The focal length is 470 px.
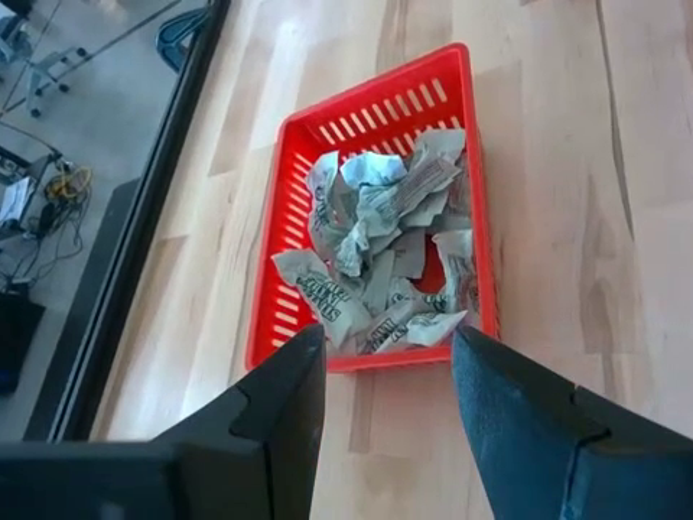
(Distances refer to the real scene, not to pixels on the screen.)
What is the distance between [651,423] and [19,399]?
2.639 meters

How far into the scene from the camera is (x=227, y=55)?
1.567ft

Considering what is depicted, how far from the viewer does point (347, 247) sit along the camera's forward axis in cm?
22.8

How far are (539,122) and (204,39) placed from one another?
385 millimetres

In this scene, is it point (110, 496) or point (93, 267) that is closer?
point (110, 496)

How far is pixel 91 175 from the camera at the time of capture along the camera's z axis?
2.694 m

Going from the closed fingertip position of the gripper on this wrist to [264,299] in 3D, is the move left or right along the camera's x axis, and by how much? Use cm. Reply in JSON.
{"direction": "left", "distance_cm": 5.0}

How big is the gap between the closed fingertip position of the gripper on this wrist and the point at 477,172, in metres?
0.103

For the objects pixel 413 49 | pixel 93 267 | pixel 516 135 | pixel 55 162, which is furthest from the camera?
pixel 55 162

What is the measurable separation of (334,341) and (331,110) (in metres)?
0.128

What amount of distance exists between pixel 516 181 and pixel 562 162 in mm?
23

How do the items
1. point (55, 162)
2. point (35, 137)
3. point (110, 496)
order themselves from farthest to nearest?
point (35, 137), point (55, 162), point (110, 496)

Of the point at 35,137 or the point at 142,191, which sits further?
the point at 35,137

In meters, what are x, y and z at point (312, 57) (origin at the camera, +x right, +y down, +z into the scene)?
(-0.029, -0.170, 0.391)

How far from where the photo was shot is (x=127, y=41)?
332.0cm

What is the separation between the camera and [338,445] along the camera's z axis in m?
0.232

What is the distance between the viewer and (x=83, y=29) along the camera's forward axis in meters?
3.597

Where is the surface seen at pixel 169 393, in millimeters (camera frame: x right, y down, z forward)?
(-120, 91, 316)

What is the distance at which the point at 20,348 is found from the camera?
224.7cm

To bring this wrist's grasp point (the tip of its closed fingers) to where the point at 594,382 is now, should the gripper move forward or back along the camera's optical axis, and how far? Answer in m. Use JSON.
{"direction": "forward", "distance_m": 0.074}

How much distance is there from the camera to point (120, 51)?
10.834 feet

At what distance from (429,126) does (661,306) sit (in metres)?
0.143

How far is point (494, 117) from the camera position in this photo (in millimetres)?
263

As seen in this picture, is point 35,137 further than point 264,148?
Yes

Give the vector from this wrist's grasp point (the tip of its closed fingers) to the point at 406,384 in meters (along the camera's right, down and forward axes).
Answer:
(0.019, 0.040, 0.117)

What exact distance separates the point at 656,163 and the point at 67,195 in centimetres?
312.3

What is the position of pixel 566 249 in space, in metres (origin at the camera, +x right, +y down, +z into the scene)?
(0.100, -0.005, 0.211)
